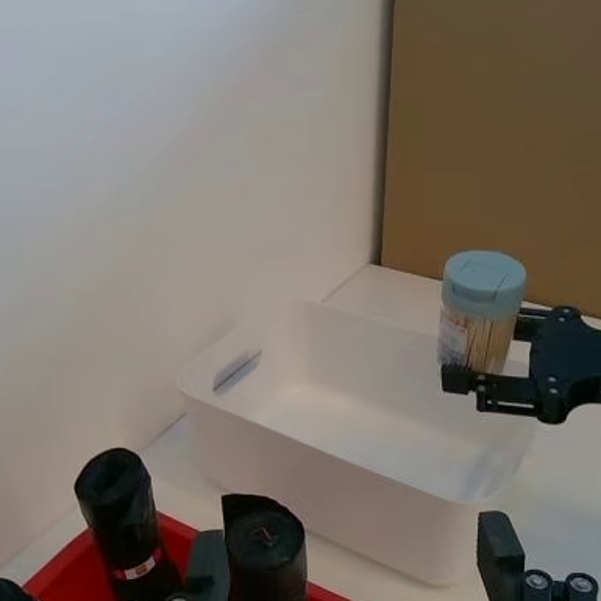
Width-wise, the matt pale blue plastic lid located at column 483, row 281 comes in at 1.9 inches.
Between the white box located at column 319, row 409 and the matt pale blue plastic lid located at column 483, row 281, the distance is 13.7 inches.
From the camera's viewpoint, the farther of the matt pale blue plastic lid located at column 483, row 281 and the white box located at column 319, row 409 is the white box.
